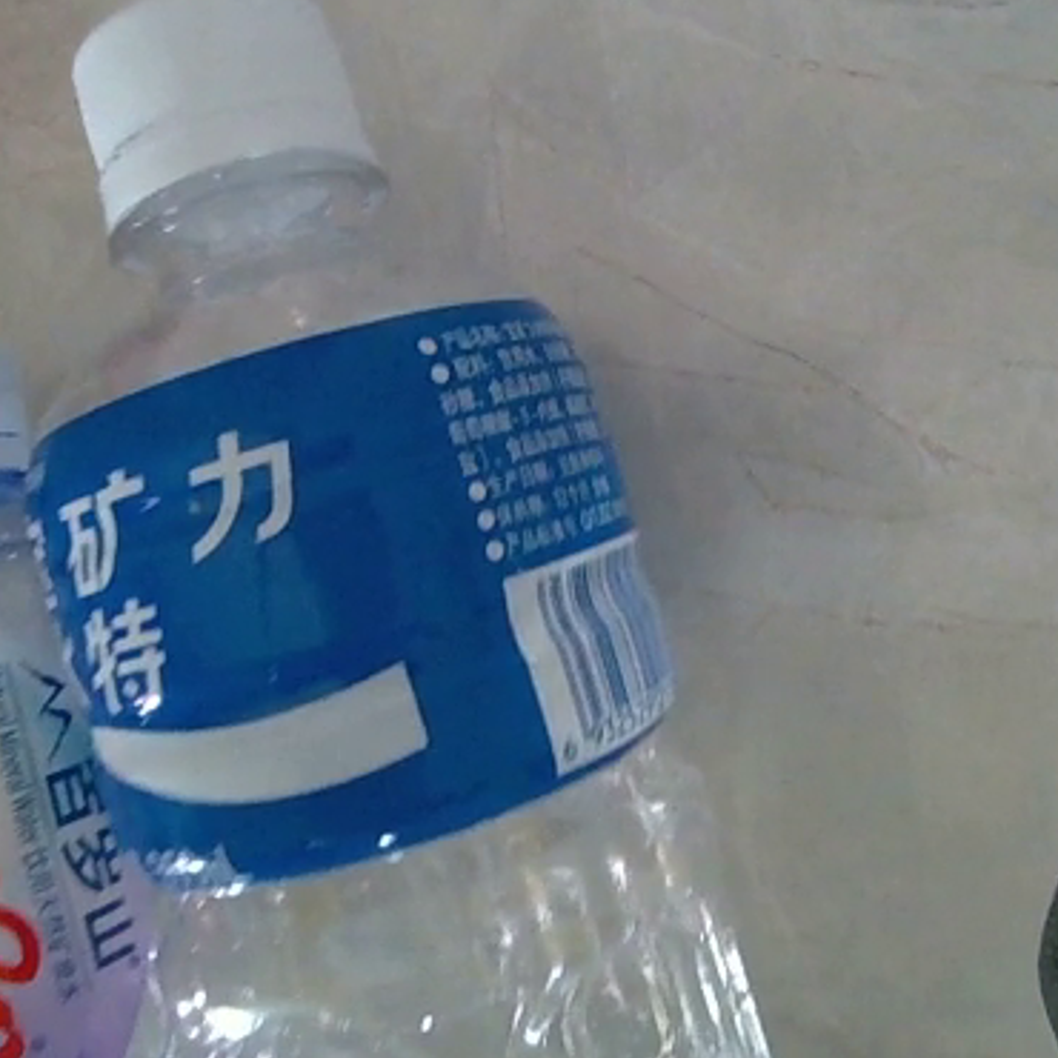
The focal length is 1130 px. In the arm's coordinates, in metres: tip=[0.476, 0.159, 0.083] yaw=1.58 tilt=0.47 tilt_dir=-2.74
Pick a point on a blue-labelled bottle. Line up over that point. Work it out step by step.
Blue-labelled bottle: at (347, 641)
Going straight down, the gripper lands at: (598, 739)
Error right in the picture ≈ -0.015 m
Error up in the picture ≈ 0.023 m
Picture right, in the arm's axes = (cos(yaw), sin(yaw)) = (cos(1.58), sin(1.58)) = (-0.009, 1.000)
Picture up, in the arm's axes = (-sin(yaw), cos(yaw)) = (-1.000, -0.009)
Move = error right × picture right + error up × picture up = -0.015 × (-0.009, 1.000) + 0.023 × (-1.000, -0.009) = (-0.023, -0.015) m
Target = tip + move = (0.476, 0.159) + (-0.023, -0.015) = (0.453, 0.144) m
Length of the move = √((-0.023)² + (-0.015)²) = 0.027 m
Lined up already (within 0.02 m)? 0.027 ≥ 0.02, so no
